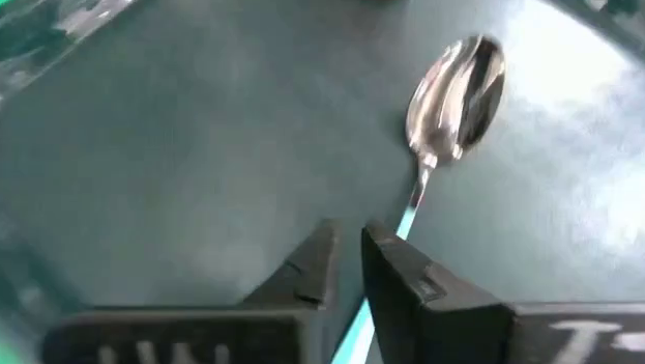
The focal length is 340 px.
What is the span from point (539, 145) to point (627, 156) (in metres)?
0.051

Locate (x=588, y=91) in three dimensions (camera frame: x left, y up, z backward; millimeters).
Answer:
(-156, 53, -195)

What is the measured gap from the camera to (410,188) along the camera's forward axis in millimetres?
173

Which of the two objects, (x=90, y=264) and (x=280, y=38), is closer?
(x=90, y=264)

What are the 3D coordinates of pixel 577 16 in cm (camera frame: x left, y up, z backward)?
(-16.0, 10.4, -20.8)

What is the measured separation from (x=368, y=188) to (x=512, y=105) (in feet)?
0.322

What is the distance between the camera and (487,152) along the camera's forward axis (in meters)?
0.180

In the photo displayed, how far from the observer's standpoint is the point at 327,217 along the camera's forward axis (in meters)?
0.166

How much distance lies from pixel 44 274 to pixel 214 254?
76mm

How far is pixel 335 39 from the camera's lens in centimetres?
19.0

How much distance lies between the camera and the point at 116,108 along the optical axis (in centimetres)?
17.4

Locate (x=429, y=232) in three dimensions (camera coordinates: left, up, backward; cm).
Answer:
(-5.3, -2.5, -16.7)

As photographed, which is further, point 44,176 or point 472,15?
point 472,15

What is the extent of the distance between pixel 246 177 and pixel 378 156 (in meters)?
0.068

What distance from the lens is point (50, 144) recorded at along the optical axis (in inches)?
6.55

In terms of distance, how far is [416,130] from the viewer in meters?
0.174

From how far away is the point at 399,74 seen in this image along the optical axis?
0.188 meters

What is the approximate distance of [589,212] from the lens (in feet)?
0.577

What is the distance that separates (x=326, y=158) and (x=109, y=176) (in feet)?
0.354

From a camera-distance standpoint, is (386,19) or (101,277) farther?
(386,19)

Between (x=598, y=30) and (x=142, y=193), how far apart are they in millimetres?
282
